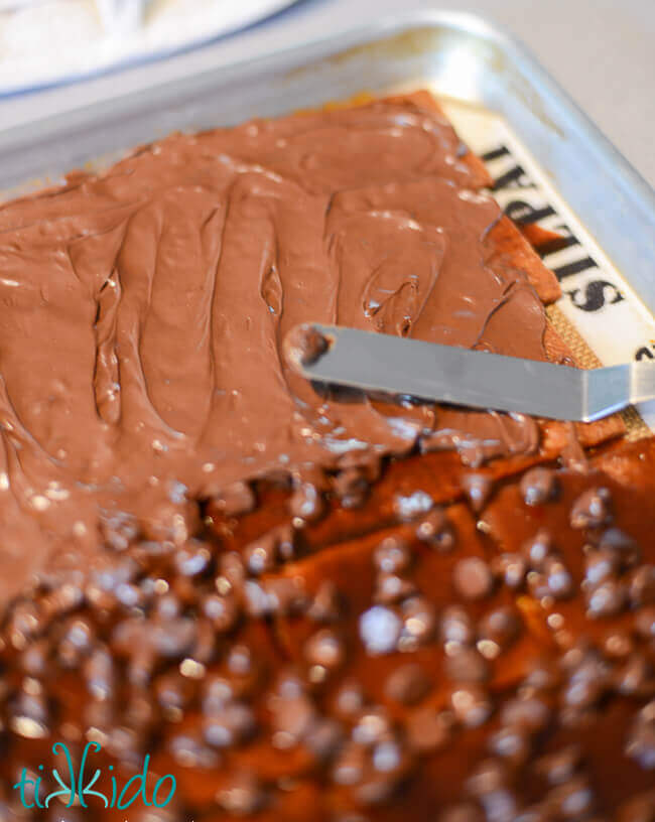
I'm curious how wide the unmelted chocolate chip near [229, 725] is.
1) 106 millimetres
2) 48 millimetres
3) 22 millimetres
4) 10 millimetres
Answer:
4) 10 millimetres
